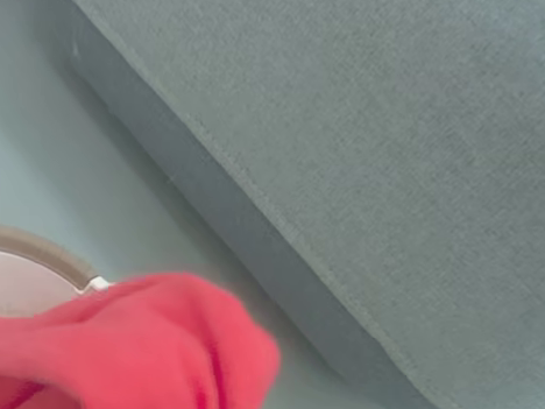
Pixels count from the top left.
> What distance is the grey seat near (462, 146) from the camera at? Tell me briefly. Write None for anything that's not in the picture.
Looks like 0.320 metres.
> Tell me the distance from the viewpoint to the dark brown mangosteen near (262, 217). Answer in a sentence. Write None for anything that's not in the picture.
None
